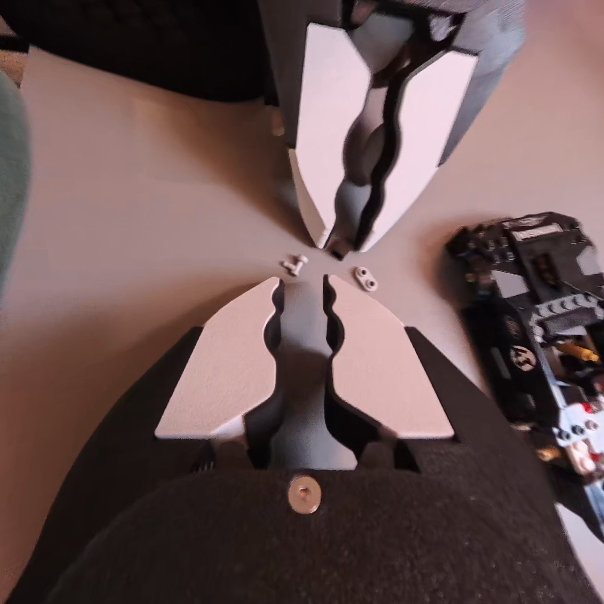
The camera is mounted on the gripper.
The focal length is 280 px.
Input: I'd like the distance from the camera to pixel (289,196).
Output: 17.1 centimeters
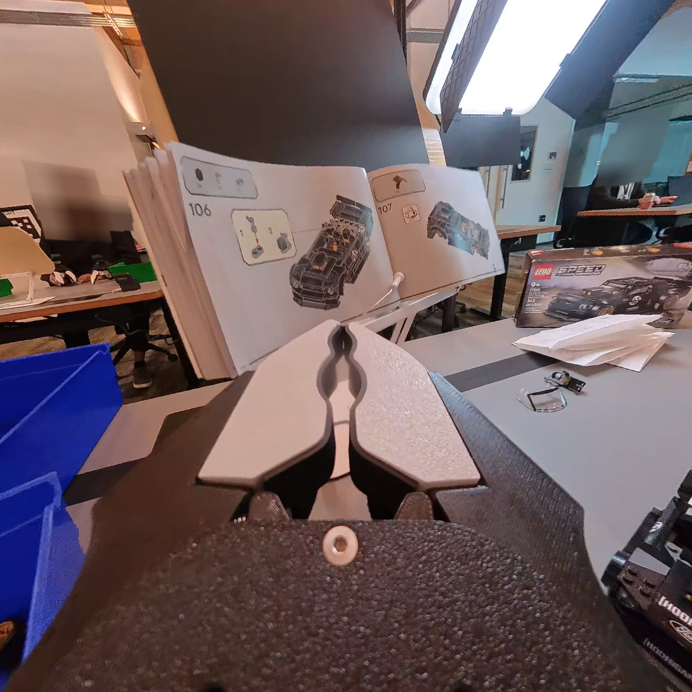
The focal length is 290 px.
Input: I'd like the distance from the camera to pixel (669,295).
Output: 51.2 centimeters
